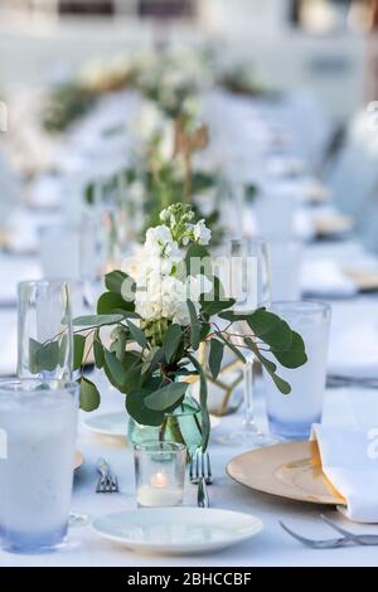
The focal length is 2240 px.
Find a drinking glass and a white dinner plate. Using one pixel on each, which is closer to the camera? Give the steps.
Drinking glass: at (248, 301), depth ~ 250.8 cm
White dinner plate: at (177, 529), depth ~ 209.2 cm
Compare the depths: 209.2 < 250.8
Closer to the camera: white dinner plate
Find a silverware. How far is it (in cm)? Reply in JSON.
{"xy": [319, 542], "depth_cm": 208.9}
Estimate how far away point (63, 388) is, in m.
2.056
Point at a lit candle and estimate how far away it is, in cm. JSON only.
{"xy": [159, 493], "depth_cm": 218.5}
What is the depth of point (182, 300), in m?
2.232
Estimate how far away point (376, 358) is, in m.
2.913
